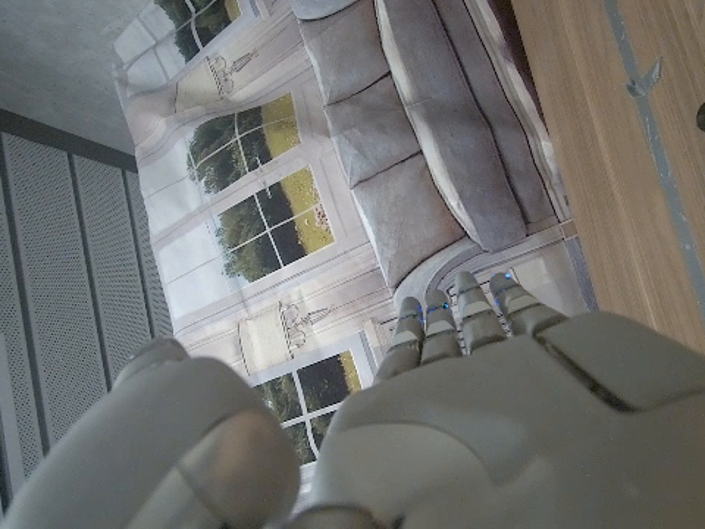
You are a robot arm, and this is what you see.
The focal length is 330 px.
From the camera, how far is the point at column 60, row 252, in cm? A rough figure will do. Approx. 129 cm.
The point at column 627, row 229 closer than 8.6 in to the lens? Nope.
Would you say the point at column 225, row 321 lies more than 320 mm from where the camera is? Yep.
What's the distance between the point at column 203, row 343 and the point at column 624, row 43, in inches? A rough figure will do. Approx. 32 in.
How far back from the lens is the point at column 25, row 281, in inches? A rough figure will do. Approx. 47 in.
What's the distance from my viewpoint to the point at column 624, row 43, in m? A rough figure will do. Approx. 0.27 m.
